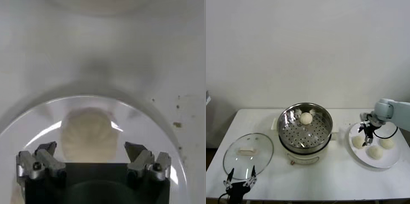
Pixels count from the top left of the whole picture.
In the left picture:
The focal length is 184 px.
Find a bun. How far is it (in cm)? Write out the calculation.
Location: (87, 135)
Edges: (60, 134), (118, 134)
Size in pixels = 118 - 60 = 58 px
Real size ≈ 8.8 cm
Distance = focal length × real size / size in pixels = 184 × 8.8 / 58 = 27.9 cm
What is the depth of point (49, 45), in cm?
28.4
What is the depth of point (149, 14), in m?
0.304
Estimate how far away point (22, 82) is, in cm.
27.8
